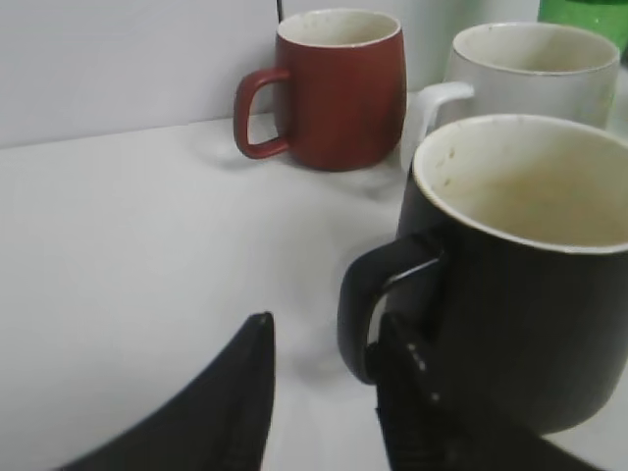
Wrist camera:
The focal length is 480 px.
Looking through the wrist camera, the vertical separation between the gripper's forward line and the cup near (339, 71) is 6 cm up.
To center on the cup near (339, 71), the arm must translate right.
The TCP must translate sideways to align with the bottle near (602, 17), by 16 cm right.
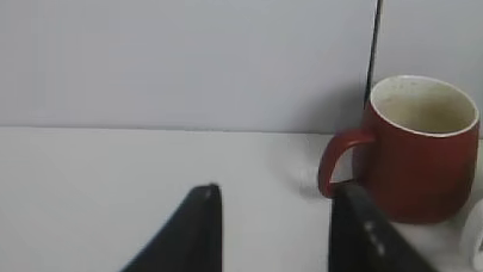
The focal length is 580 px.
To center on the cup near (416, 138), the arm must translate right.
